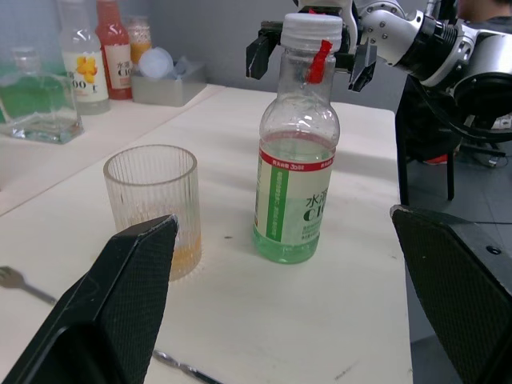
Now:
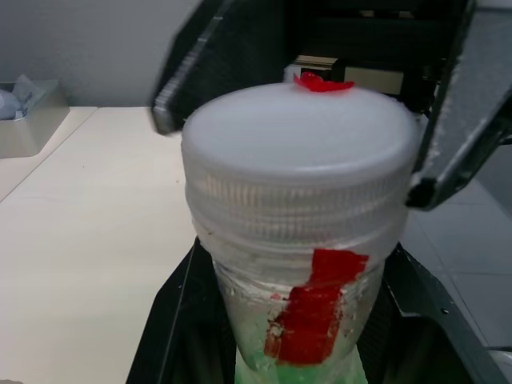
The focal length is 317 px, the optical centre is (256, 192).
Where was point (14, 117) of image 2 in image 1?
[176, 78]
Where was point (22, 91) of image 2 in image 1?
[180, 67]
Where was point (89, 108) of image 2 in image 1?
[219, 86]
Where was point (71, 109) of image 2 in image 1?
[208, 85]
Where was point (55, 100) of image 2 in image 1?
[199, 77]
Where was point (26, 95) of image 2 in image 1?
[182, 71]
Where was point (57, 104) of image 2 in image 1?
[199, 80]
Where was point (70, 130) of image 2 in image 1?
[204, 97]
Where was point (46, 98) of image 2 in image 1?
[195, 72]
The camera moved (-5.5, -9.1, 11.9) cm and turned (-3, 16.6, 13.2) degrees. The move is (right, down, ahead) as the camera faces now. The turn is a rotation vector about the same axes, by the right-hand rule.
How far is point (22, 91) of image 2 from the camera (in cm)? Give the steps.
Same point in image 1: (180, 67)
Lens distortion: small
Corrected for the turn = (180, 67) rotated by (3, -16.6, -13.2) degrees = (35, 64)
Parallax in y = 64 - 91 = -27 px
Pixels from centre = 64 - 192 = -128 px
Depth = (focal length * move down - pixels from centre * move ahead) / parallax = (317 * (-9.1) - (-128) * 11.9) / (-27) = (-2884.7 - (-1523.2)) / (-27) = -1361.5 / (-27) = 50.4 cm
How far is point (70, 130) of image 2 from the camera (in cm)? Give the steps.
Same point in image 1: (204, 97)
Lens distortion: small
Corrected for the turn = (204, 97) rotated by (3, -16.6, -13.2) degrees = (75, 95)
Parallax in y = 95 - 130 = -35 px
Pixels from centre = 95 - 192 = -97 px
Depth = (focal length * move down - pixels from centre * move ahead) / parallax = (317 * (-9.1) - (-97) * 11.9) / (-35) = (-2884.7 - (-1154.3)) / (-35) = -1730.4 / (-35) = 49.4 cm
